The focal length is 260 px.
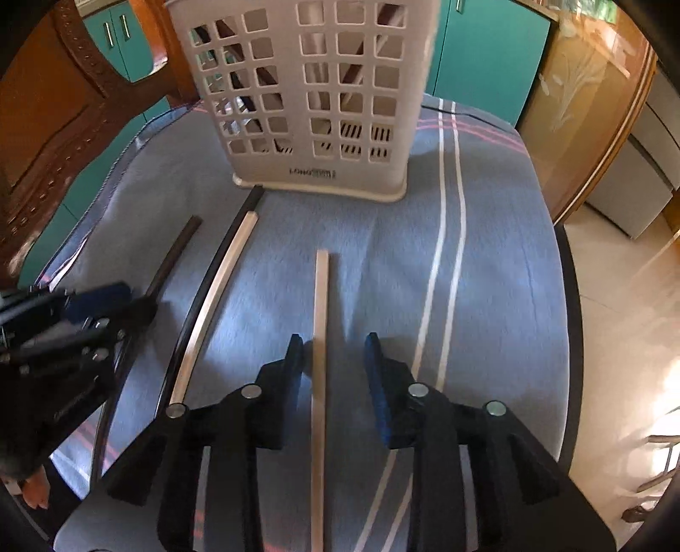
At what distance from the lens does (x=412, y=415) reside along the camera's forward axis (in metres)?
0.070

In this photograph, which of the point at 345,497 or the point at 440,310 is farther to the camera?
the point at 440,310

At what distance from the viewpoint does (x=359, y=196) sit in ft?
0.558

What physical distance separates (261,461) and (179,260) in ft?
0.424

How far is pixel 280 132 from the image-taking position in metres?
0.143

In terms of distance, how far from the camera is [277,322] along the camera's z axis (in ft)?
0.425

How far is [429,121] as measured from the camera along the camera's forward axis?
20.4 centimetres

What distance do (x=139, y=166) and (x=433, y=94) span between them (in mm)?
1200

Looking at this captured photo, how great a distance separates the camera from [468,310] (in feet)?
0.414

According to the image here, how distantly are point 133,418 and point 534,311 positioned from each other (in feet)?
0.792

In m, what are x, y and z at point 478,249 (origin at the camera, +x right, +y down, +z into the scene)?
(0.087, -0.017, 0.143)

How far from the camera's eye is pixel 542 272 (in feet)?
0.426

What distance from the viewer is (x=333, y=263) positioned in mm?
146

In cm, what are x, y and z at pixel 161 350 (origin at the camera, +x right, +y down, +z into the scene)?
(-10.0, 4.3, 12.1)

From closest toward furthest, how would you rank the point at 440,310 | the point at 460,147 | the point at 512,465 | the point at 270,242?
the point at 512,465, the point at 440,310, the point at 270,242, the point at 460,147

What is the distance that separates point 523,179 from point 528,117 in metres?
1.109

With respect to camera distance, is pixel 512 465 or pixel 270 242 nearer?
pixel 512 465
